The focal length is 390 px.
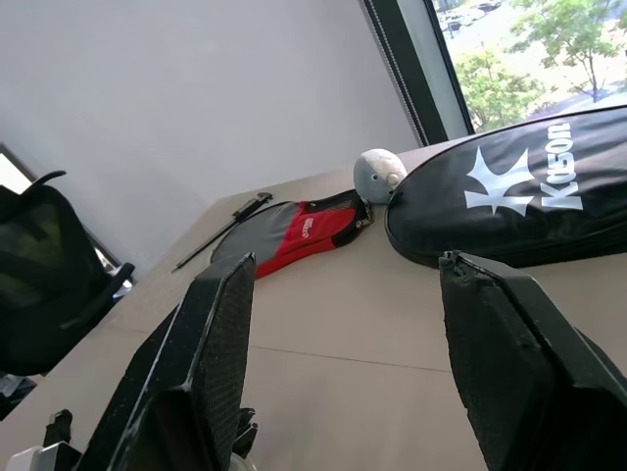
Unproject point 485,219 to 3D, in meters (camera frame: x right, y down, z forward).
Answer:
(0.158, -0.015, 0.344)

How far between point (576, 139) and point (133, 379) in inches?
16.95

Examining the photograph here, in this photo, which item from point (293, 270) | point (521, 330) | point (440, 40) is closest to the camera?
point (521, 330)

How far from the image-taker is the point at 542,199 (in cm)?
32.3

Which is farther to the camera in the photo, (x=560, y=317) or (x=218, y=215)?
(x=218, y=215)

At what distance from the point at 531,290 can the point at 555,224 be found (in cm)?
27.7

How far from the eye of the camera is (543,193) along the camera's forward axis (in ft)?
1.075

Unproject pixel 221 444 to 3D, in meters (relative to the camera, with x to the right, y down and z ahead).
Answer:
(-0.015, 0.037, 0.069)

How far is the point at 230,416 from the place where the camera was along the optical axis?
7.4cm

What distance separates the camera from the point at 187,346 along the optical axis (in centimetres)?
6.2

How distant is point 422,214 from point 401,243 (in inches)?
1.53

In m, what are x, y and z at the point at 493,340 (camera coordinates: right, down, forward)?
(0.034, 0.019, 0.070)

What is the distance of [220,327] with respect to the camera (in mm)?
70

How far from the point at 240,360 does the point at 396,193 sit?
42.1cm

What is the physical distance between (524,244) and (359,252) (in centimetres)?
18.1

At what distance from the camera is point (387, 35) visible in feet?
2.085

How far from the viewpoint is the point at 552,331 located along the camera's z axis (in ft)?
0.203

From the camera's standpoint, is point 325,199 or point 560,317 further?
point 325,199

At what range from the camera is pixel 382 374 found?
294 millimetres

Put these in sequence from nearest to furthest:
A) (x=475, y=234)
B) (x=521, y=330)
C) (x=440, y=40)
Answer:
(x=521, y=330) → (x=475, y=234) → (x=440, y=40)

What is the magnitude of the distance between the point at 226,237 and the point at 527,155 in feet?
1.514

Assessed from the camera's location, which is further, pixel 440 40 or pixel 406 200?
pixel 440 40

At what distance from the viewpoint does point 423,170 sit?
0.482 meters
